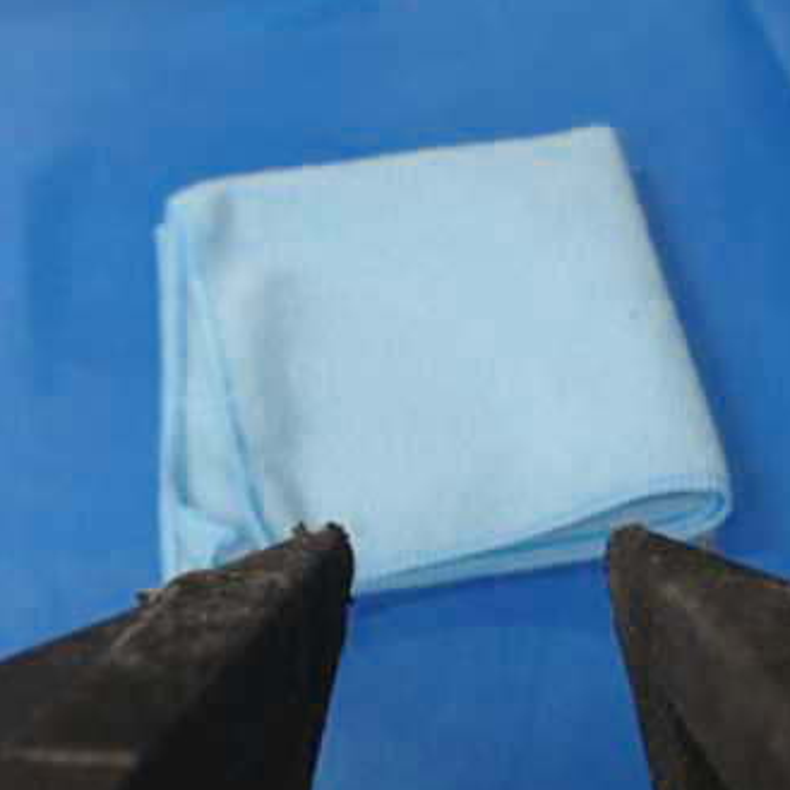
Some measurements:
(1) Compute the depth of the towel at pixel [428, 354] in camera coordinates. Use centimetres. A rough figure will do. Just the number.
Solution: 44
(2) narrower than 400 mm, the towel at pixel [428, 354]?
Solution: Yes.
